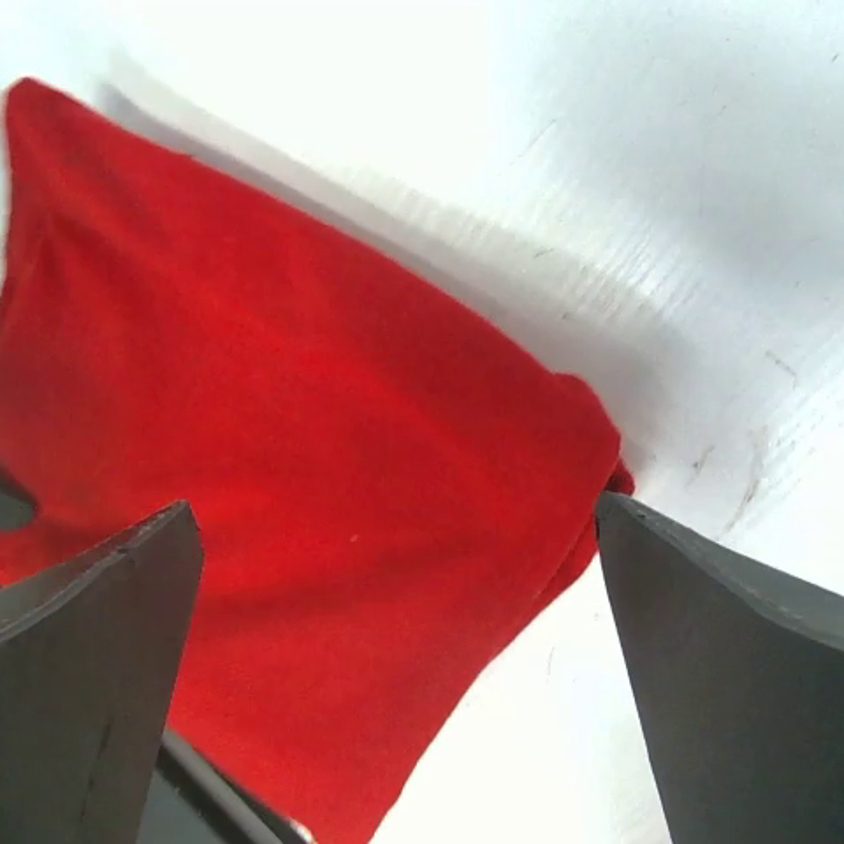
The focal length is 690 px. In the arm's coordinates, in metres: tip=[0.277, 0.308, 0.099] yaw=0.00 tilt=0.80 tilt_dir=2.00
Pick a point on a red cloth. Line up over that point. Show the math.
Red cloth: pixel (392, 479)
Where the gripper would land: (496, 449)
Offset right in the picture ≈ -0.035 m
Offset up in the picture ≈ -0.012 m
Picture right, in the arm's axes = (cos(yaw), sin(yaw)) = (cos(0.00), sin(0.00)) = (1.000, 0.000)
Picture up, in the arm's axes = (-sin(yaw), cos(yaw)) = (0.000, 1.000)
Move = offset right × picture right + offset up × picture up = -0.035 × (1.000, 0.000) + (-0.012) × (0.000, 1.000) = (-0.035, -0.012) m
Target = tip + move = (0.277, 0.308) + (-0.035, -0.012) = (0.242, 0.296) m
Distance to move = √((-0.035)² + (-0.012)²) = 0.037 m
Lined up before the move (within 0.02 m)? 0.037 ≥ 0.02, so no
